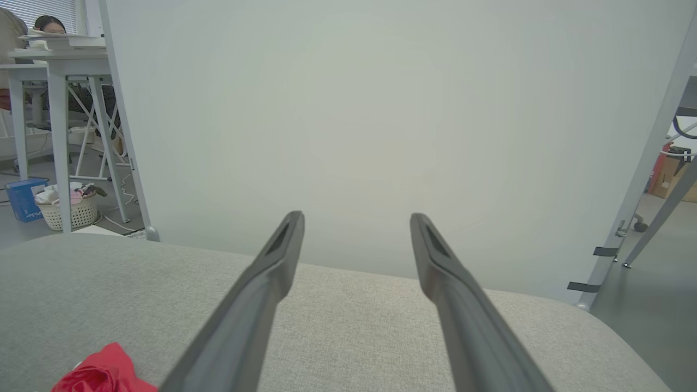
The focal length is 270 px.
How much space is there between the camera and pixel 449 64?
49.2 centimetres

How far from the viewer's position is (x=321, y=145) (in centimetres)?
60.3

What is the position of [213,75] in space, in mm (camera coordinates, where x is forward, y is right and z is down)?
(606, -304, -272)

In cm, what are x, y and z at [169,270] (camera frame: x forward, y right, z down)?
(42.3, -28.4, 12.1)

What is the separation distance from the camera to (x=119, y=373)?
9.46 inches

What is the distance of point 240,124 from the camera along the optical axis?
633mm

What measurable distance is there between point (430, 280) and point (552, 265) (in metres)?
0.66

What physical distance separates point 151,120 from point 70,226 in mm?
840

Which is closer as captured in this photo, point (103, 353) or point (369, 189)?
point (103, 353)

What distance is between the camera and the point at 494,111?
1.646 ft

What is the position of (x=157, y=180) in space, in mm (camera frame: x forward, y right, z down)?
(755, -540, -41)

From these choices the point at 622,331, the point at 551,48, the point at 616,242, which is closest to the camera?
the point at 551,48

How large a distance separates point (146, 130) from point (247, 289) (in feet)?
2.74

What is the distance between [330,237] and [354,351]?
389 mm

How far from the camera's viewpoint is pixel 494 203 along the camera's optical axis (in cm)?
56.0

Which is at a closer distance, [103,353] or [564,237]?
[103,353]

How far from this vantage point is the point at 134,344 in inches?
11.34

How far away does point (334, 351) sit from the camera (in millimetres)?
299

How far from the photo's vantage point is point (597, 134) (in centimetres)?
47.3

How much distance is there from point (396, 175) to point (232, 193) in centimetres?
42.8

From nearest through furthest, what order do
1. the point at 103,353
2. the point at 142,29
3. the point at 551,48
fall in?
1. the point at 103,353
2. the point at 551,48
3. the point at 142,29

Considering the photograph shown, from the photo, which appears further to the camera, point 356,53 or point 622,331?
point 622,331

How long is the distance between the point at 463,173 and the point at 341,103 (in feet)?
0.96
